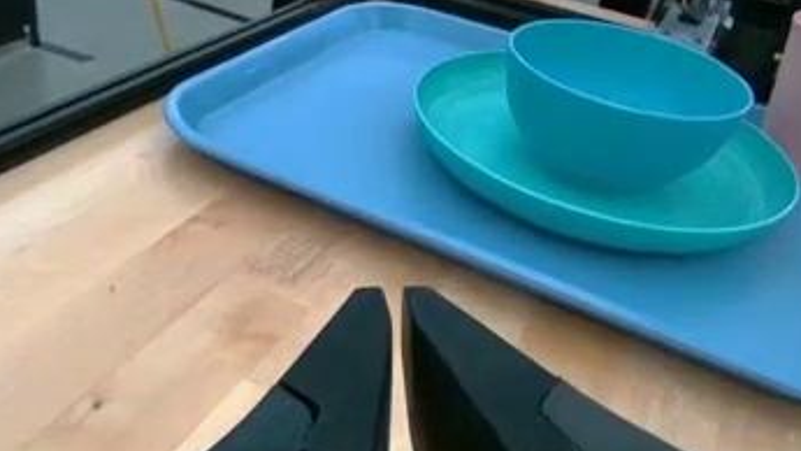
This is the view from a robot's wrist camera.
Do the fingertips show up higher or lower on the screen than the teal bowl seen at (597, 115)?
The fingertips are lower in the image.

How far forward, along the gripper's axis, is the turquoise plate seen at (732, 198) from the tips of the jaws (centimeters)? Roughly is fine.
35 cm from the fingertips.

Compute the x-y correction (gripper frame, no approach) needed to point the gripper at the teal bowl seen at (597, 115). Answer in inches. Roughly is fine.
You'd move 6 in right and 2 in down.

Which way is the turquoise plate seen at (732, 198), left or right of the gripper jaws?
Right for the turquoise plate seen at (732, 198).

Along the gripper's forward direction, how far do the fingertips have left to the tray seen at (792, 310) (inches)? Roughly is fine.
Estimated 10 in.

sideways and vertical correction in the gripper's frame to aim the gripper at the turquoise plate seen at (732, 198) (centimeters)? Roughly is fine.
It's 25 cm right and 12 cm down.

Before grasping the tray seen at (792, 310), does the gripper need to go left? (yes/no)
No.

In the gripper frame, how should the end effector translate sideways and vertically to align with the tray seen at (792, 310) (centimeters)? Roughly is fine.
It's 25 cm right and 15 cm down in the gripper's frame.

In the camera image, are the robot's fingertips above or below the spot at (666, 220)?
In the camera image, the robot's fingertips are below the spot at (666, 220).

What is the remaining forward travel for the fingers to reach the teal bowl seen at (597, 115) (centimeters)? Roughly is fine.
31 cm.

